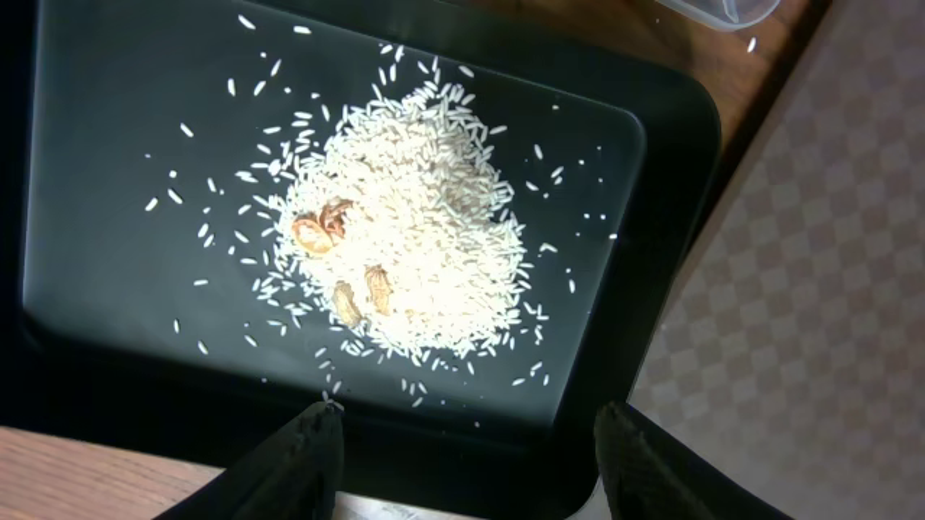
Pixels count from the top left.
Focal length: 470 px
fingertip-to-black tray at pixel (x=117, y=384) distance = 19.0 cm
